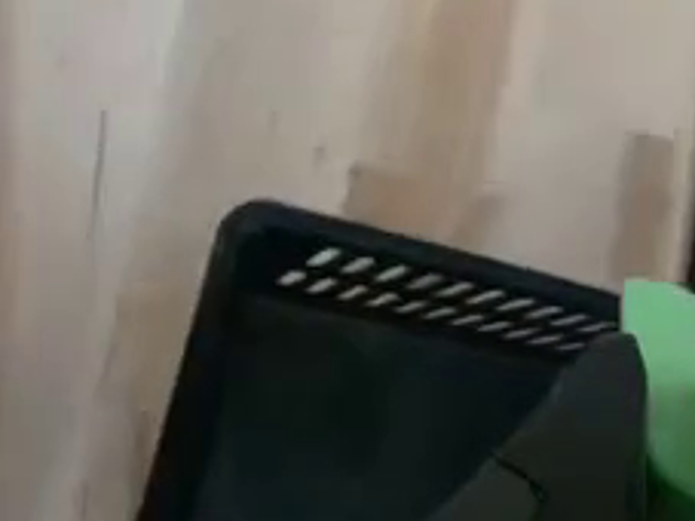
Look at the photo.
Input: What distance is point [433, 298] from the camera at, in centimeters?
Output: 21.7cm.
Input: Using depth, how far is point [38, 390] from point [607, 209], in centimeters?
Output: approx 14.0cm
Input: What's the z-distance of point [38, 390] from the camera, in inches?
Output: About 8.8in from the camera.
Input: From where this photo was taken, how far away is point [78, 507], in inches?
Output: Maybe 8.9in.
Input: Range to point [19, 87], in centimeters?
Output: The depth is 22.3cm.
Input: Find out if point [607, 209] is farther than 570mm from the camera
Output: No.
